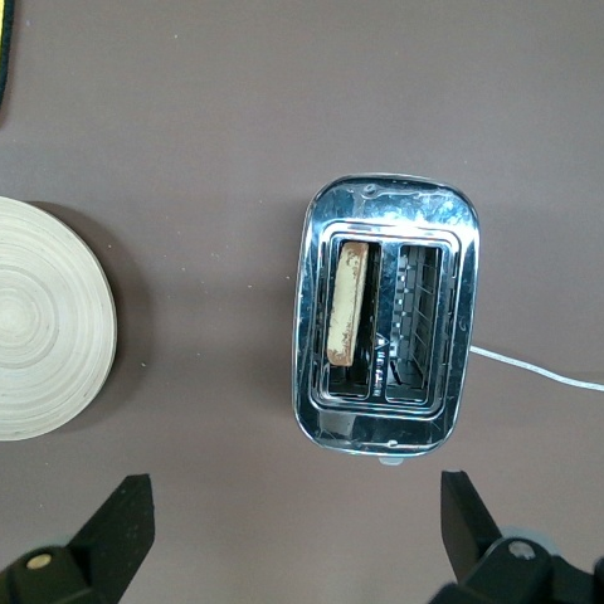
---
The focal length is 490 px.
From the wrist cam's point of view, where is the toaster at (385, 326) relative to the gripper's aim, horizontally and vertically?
61 mm to the right / 10 mm up
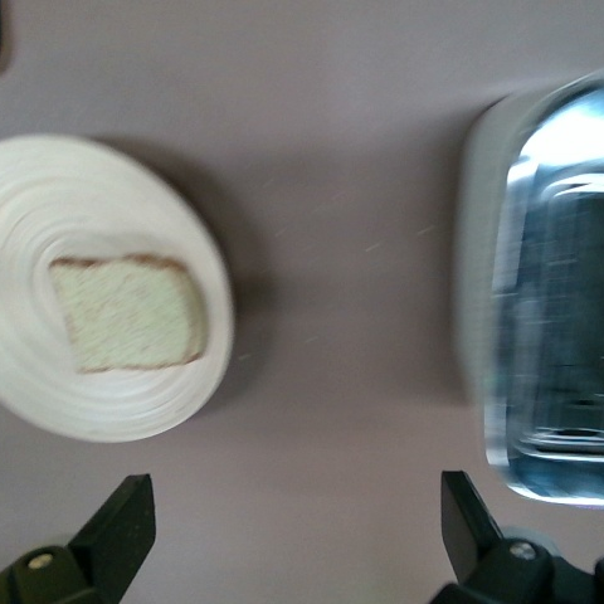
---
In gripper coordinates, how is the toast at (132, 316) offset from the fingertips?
180 mm to the left / 11 mm up / 318 mm forward
